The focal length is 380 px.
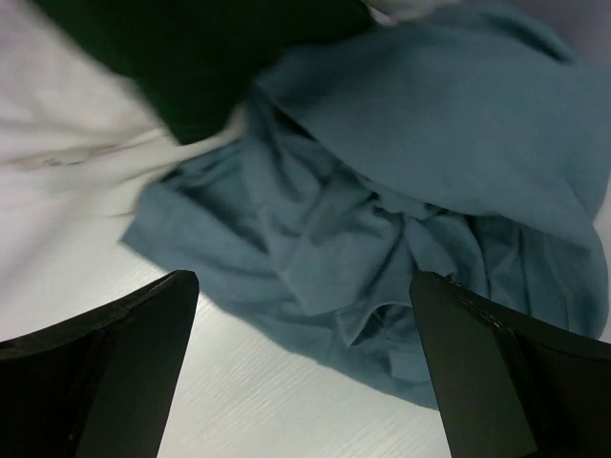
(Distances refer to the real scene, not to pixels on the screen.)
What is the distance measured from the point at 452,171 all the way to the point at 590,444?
0.159m

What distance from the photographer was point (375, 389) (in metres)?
0.287

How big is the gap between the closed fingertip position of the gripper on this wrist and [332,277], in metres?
0.104

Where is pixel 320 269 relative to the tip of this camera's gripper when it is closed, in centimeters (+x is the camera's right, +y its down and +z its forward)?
(1.2, 0.7, 10.3)

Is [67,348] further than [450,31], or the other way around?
[450,31]

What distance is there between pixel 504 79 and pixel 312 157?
0.122m

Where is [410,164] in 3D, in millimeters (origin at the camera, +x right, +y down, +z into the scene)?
(60, -35, 209)

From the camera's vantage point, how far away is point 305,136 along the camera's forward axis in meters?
0.254

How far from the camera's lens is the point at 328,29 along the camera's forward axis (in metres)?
0.219

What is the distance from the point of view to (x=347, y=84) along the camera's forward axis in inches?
8.94

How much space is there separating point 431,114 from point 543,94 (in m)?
0.060

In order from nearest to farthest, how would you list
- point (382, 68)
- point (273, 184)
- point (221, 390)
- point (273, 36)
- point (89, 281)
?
1. point (273, 36)
2. point (382, 68)
3. point (273, 184)
4. point (221, 390)
5. point (89, 281)

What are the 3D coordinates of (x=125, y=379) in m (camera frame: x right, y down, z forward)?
(-0.044, 0.038, 0.093)

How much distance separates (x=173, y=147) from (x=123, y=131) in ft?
0.196

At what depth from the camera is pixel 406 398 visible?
269 millimetres

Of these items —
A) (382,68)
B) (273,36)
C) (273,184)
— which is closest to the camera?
(273,36)

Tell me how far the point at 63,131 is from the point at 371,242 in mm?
298

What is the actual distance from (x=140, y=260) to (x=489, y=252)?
10.94 inches

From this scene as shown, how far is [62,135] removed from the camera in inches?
13.41

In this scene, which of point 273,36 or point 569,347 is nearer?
point 569,347

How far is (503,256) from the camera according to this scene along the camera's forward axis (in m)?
0.236

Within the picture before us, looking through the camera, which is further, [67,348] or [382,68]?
[382,68]

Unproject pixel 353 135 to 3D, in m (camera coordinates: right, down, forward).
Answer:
(0.031, -0.055, 0.223)

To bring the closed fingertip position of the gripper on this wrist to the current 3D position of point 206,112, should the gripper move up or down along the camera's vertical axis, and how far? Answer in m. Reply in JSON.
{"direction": "up", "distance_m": 0.083}

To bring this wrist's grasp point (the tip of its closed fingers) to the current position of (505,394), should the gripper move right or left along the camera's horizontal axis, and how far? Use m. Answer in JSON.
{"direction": "right", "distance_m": 0.044}

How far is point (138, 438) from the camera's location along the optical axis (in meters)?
0.100

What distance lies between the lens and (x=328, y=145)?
0.231 meters
